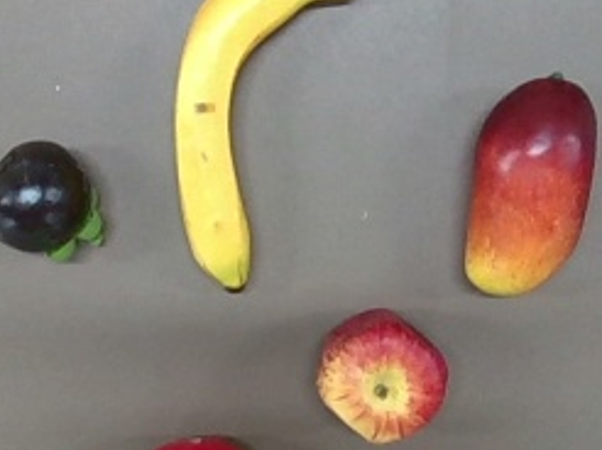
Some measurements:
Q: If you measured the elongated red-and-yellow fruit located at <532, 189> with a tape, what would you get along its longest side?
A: 0.115 m
